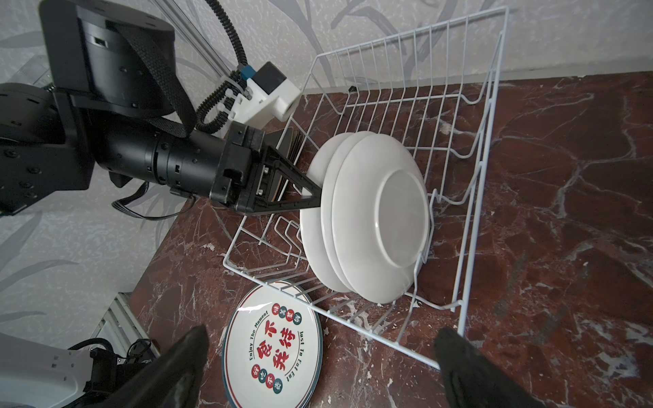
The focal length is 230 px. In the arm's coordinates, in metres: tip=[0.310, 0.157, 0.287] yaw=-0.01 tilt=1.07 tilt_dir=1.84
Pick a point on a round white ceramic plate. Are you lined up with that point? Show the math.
Round white ceramic plate: at (273, 337)
Spot straight below the gripper: (410, 345)
Gap right in the picture: about -0.222 m
Gap up in the picture: about 0.015 m
Picture right, in the arm's axes = (cos(yaw), sin(yaw)) = (cos(-0.01), sin(-0.01)) = (1.000, -0.010)
Picture up, in the arm's axes = (-sin(yaw), cos(yaw)) = (0.010, 1.000)
Move = gap right * picture right + gap up * picture up = -0.222 * (1.000, -0.010) + 0.015 * (0.010, 1.000) = (-0.222, 0.017) m
Goal = tip + move = (0.310, 0.157) + (-0.222, 0.017) = (0.088, 0.174) m
Length of the move = sqrt((-0.222)^2 + 0.017^2) = 0.223 m
Lined up (within 0.02 m)? 0.223 >= 0.02, so no
